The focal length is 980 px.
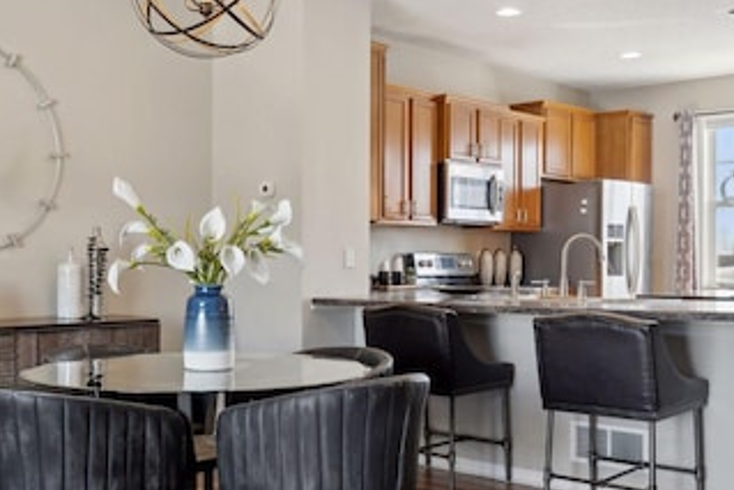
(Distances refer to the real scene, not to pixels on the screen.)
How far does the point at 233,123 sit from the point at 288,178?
0.57m

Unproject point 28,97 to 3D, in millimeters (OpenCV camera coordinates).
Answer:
(-1681, -731, 4789)

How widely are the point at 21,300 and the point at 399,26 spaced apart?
3.21m

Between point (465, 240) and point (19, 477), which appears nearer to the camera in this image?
point (19, 477)

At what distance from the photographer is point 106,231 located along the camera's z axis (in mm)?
5114

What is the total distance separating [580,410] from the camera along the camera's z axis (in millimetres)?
4027

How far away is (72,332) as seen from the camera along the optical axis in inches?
175

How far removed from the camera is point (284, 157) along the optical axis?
17.3ft

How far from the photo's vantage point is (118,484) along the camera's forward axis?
8.75 ft

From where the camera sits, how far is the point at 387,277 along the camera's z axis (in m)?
6.89

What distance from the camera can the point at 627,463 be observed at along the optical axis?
423cm

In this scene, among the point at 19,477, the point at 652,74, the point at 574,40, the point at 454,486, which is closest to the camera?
the point at 19,477

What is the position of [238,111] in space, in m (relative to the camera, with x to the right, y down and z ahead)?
(-0.74, -0.76, 5.55)

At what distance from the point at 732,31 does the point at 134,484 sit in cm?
561

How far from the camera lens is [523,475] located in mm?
4795

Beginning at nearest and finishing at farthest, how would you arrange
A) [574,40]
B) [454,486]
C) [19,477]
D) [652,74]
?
1. [19,477]
2. [454,486]
3. [574,40]
4. [652,74]

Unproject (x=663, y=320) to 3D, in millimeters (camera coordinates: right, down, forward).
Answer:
(1216, 315, 4085)

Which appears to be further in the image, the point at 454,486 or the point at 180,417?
the point at 454,486

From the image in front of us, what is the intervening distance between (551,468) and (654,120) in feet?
17.2

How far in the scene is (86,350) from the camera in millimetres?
4447

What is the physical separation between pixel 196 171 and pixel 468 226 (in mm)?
2413

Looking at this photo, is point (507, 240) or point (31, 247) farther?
point (507, 240)

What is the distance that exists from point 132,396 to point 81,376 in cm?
39
